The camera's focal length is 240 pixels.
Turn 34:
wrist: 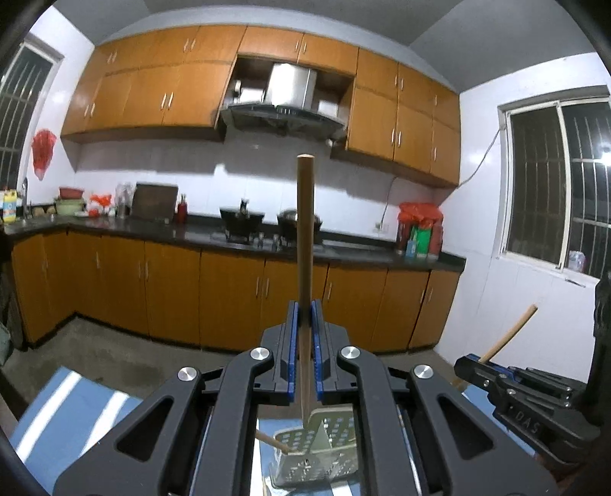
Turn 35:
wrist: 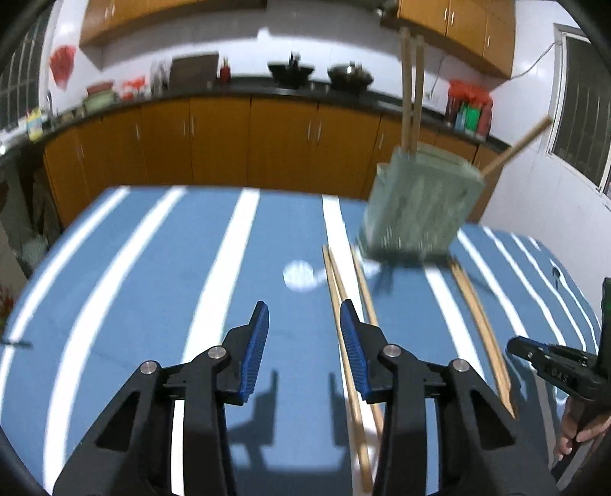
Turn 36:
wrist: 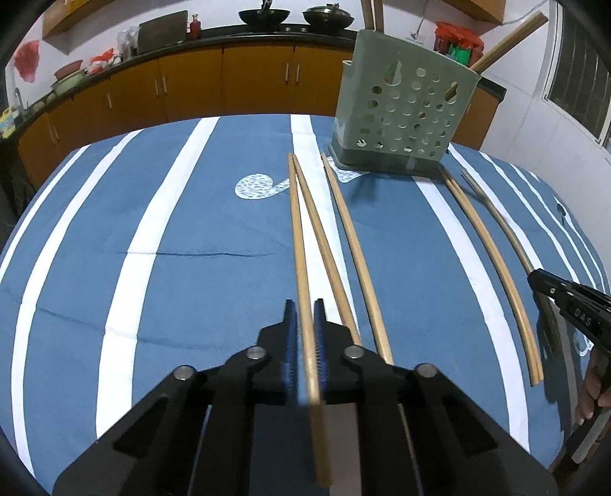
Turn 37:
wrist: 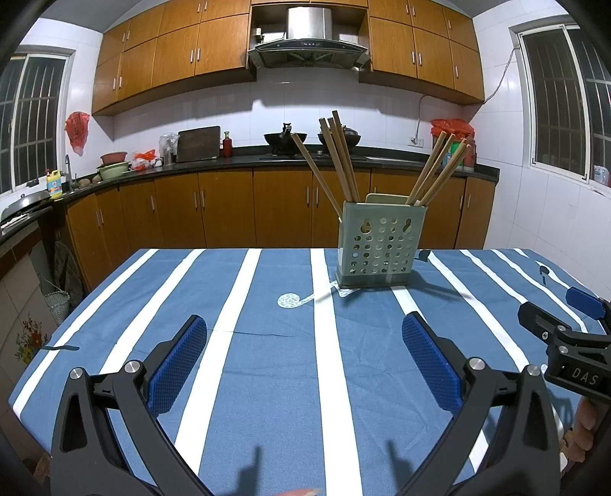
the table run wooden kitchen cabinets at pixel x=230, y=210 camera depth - 152 cm
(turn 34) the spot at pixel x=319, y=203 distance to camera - 193 cm
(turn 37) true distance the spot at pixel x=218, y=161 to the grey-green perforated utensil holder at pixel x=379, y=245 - 153 cm
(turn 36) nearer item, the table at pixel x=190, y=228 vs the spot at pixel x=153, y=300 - the spot at pixel x=153, y=300
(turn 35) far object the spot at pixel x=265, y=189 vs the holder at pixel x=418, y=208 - the spot at pixel x=265, y=189
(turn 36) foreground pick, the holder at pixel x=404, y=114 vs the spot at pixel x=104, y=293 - the spot at pixel x=104, y=293
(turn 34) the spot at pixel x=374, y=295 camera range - 152 cm
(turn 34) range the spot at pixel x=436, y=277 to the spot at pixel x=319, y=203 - 112 cm
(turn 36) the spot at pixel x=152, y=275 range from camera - 13 cm
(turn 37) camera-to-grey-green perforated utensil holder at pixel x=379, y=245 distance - 36 cm
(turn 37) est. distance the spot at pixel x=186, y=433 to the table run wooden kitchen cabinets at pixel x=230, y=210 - 149 cm
